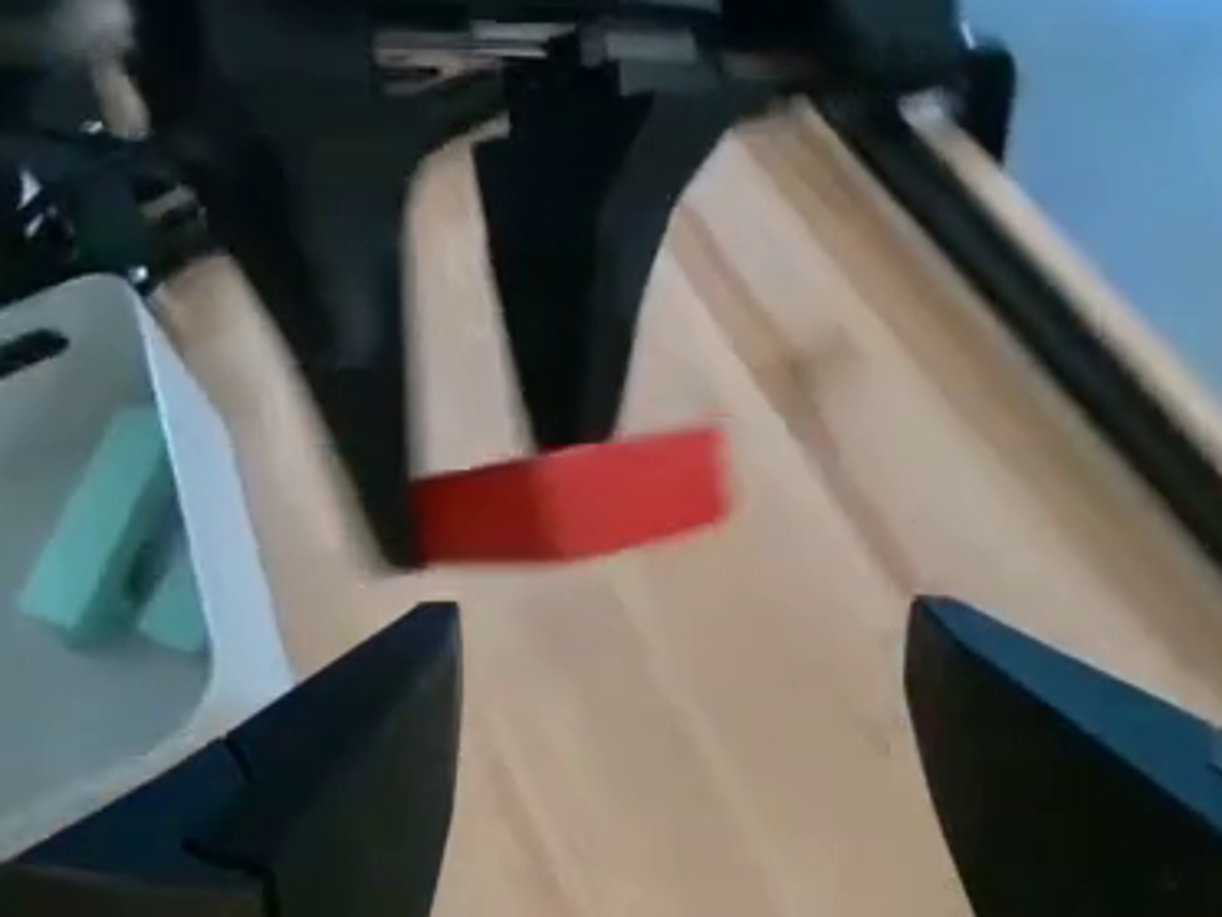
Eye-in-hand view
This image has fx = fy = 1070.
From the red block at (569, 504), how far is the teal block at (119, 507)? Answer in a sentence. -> As the crow flies, the red block at (569, 504) to the teal block at (119, 507) is 342 mm.
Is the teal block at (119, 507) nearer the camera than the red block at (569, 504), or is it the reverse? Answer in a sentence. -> Between the teal block at (119, 507) and the red block at (569, 504), the one that comes first in depth is the red block.
